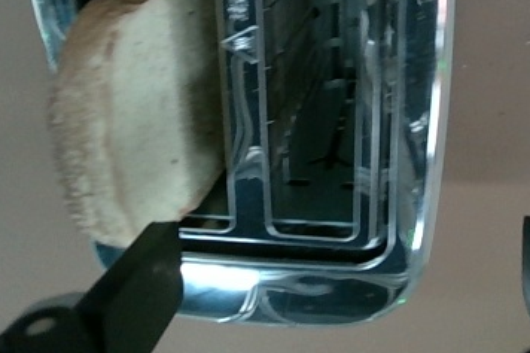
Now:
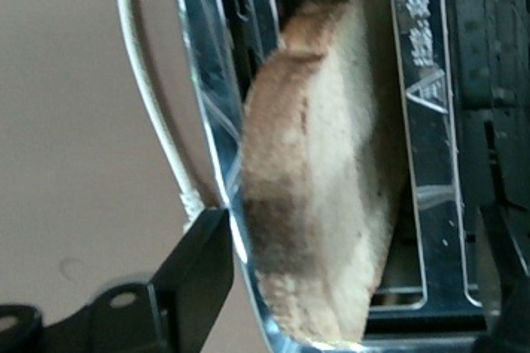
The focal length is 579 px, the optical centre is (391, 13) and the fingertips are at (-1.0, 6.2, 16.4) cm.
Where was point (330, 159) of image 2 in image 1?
[140, 88]
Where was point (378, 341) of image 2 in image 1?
[191, 259]
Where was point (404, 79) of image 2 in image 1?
[222, 30]
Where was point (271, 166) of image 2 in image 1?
[75, 83]
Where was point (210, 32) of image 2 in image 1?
out of view
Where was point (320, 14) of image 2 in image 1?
out of view
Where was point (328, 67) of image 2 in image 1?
[149, 10]
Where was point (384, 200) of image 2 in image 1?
[217, 139]
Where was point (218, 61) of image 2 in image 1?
out of view
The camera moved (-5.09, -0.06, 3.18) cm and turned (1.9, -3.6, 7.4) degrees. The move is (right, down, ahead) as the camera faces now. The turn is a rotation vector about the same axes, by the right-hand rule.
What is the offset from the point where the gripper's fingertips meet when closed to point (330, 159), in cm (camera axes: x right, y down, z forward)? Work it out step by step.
Match in image 1: (140, 88)
Lens distortion: small
Corrected for the turn = (140, 88) rotated by (-1.9, 3.6, -7.4) degrees = (193, 134)
Disparity in x = 193 − 330 = -137 px
Pixels from centre = 193 − 391 = -198 px
Depth = (focal length × move right − pixels from centre × move ahead) ÷ disparity = (579 × (-5.09) − (-198) × 3.18) ÷ (-137) = (-2947.11 − (-629.64)) ÷ (-137) = -2317.47 ÷ (-137) = 16.9 cm
Right of the camera = (x − centre x) × depth ÷ focal length = (330 − 391) × 16.9 ÷ 579 = -1.8 cm
Down from the camera = (y − centre y) × depth ÷ focal length = (159 − 13) × 16.9 ÷ 579 = 4.3 cm
From the fingertips = (right, down, depth) − fingertips = (-1.8, 4.3, 16.9) − (-1.0, 6.2, 16.4) = (-0.8, -1.9, 0.5) cm
Would the fingertips close on that exact spot? no
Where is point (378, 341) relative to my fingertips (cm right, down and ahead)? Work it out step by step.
Match in image 1: (191, 259)
Lens distortion: small
Corrected for the turn = (191, 259) rotated by (-1.9, 3.6, -7.4) degrees = (262, 299)
Disparity in x = 262 − 378 = -116 px
Pixels from centre = 262 − 391 = -129 px
Depth = (focal length × move right − pixels from centre × move ahead) ÷ disparity = (579 × (-5.09) − (-129) × 3.18) ÷ (-116) = (-2947.11 − (-410.22)) ÷ (-116) = -2536.89 ÷ (-116) = 21.9 cm
Right of the camera = (x − centre x) × depth ÷ focal length = (378 − 391) × 21.9 ÷ 579 = -0.5 cm
Down from the camera = (y − centre y) × depth ÷ focal length = (341 − 13) × 21.9 ÷ 579 = 12.4 cm
From the fingertips = (right, down, depth) − fingertips = (-0.5, 12.4, 21.9) − (-1.0, 6.2, 16.4) = (0.5, 6.2, 5.5) cm
Would the fingertips close on that exact spot? no
